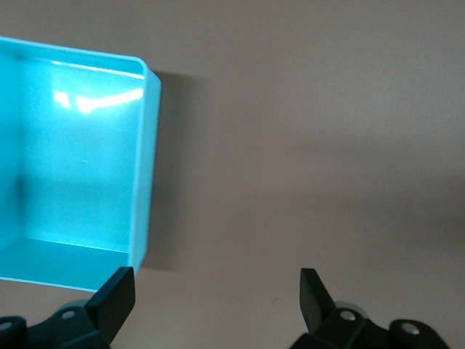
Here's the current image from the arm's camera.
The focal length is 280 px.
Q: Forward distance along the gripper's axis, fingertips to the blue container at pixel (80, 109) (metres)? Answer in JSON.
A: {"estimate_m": 0.285}
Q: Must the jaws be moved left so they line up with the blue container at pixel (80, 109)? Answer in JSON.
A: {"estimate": true}
